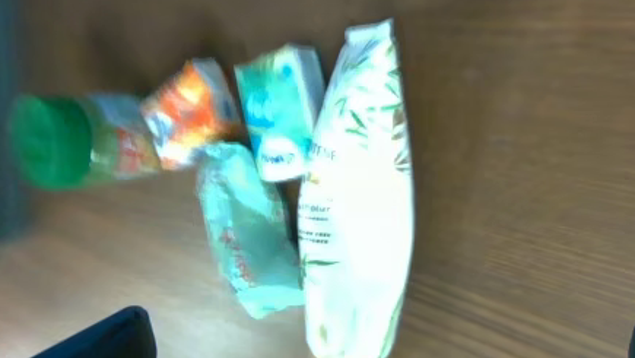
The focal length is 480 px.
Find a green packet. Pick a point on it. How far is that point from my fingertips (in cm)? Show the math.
Where the fingertips would meet: pixel (386, 334), depth ≈ 9.5 cm
Green packet: pixel (240, 200), depth ≈ 30.0 cm
Ahead = object depth − fingertip depth = 30.0 − 9.5 = 20.5 cm
Right of the fingertips ≈ -9.3 cm
Down from the fingertips ≈ -0.9 cm
Straight-line distance = √(ahead² + right² + down²) = √(20.5² + (-9.3)² + (-0.9)²) = 22.5 cm
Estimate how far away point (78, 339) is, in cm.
7.7
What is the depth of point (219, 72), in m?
0.337
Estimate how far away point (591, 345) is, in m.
0.234
